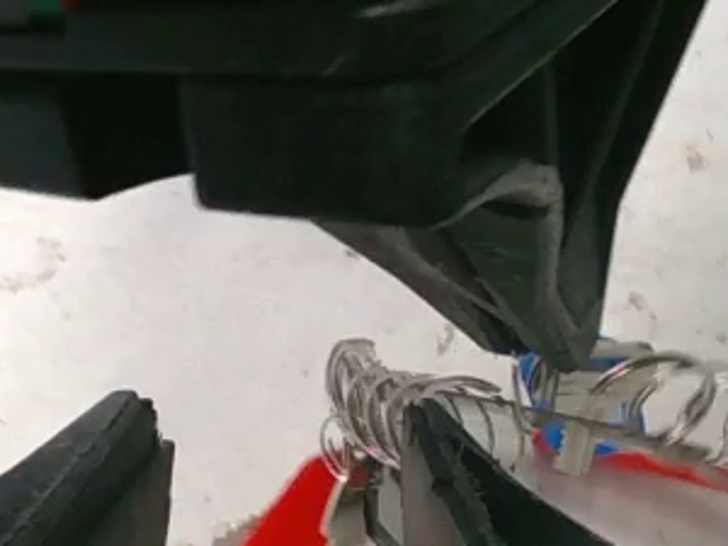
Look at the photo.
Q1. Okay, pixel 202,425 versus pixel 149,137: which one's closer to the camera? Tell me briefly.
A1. Pixel 149,137, it seems.

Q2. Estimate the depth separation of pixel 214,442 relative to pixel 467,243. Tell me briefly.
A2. Looks like 17.0 centimeters.

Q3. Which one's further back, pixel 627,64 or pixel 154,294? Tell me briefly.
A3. That would be pixel 154,294.

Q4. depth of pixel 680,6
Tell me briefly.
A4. I'd estimate 15.2 centimeters.

